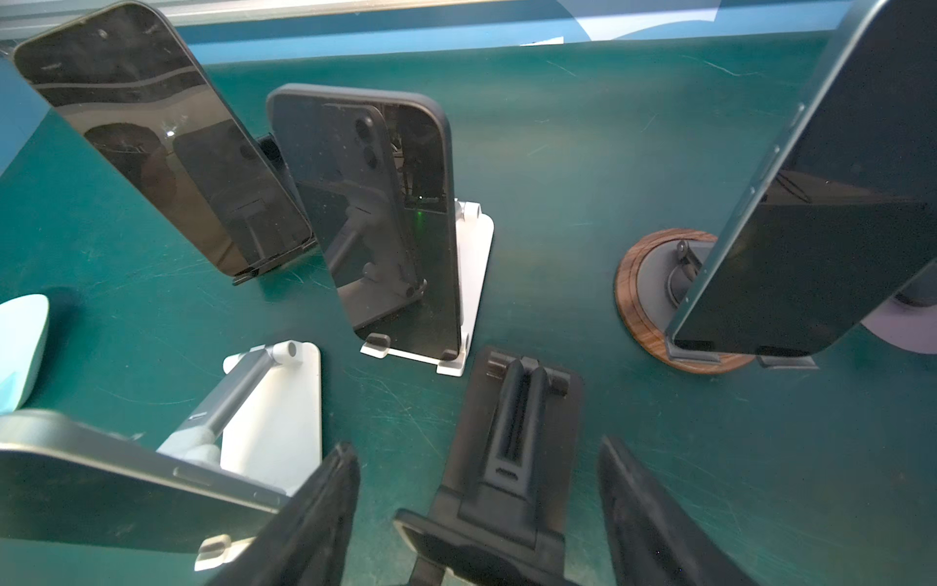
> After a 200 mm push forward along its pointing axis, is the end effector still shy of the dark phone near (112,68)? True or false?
false
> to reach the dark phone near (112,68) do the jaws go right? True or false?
false
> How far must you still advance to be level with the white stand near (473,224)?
172 mm
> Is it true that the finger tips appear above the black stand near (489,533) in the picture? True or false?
true
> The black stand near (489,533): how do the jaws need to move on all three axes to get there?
8 mm to the right; 36 mm down; 0 mm back
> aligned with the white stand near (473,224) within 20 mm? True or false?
true
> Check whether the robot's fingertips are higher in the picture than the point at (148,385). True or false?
false
